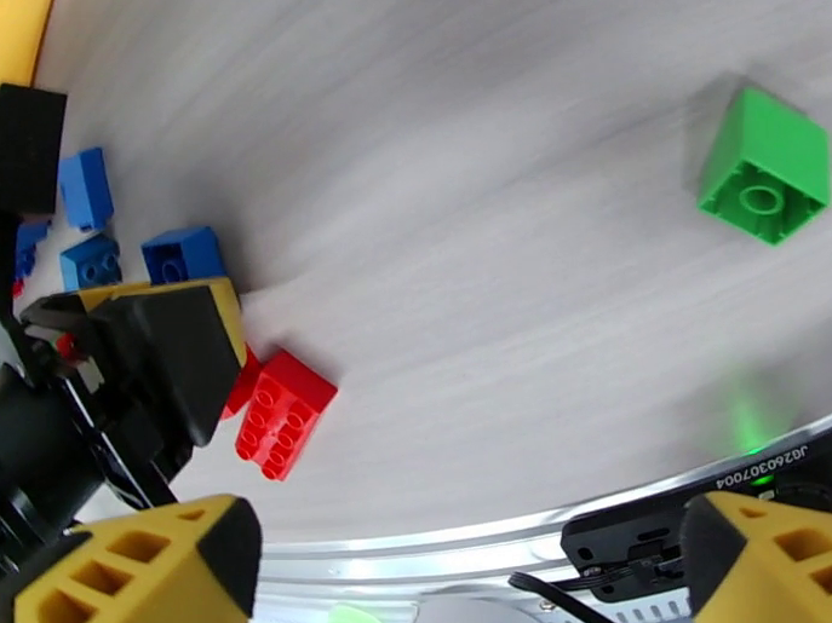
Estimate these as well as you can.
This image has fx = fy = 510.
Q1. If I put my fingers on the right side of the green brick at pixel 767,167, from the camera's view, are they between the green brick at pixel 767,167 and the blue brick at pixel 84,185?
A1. no

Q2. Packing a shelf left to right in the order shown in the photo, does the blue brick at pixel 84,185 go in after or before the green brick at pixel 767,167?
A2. before

